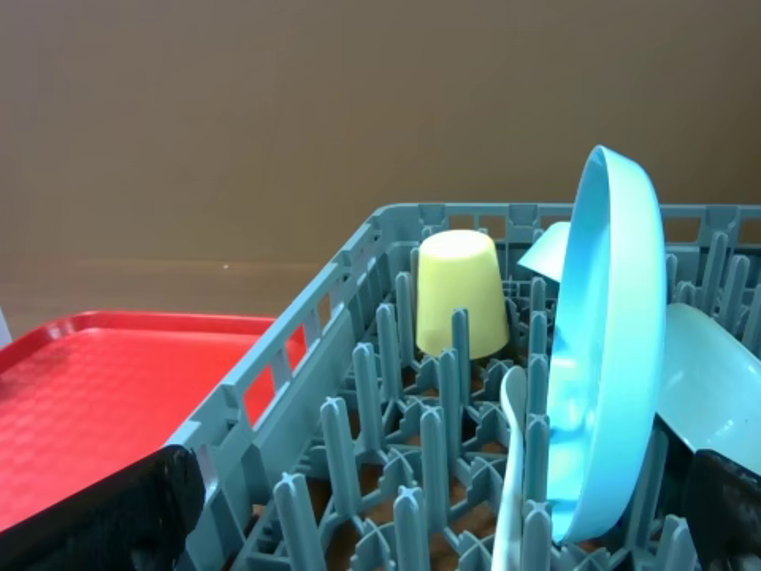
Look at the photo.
The lateral move that lines the hand up with the yellow cup is 1.4 cm to the right.
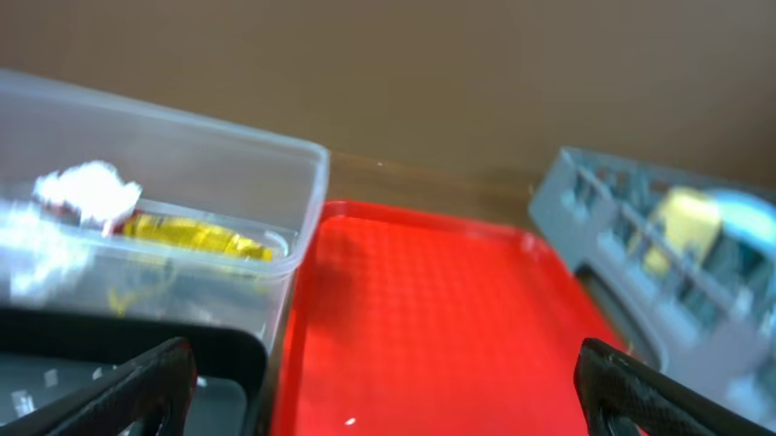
The lateral move that lines the hand up with the black tray located at (68, 343) is 19.5 cm to the left.
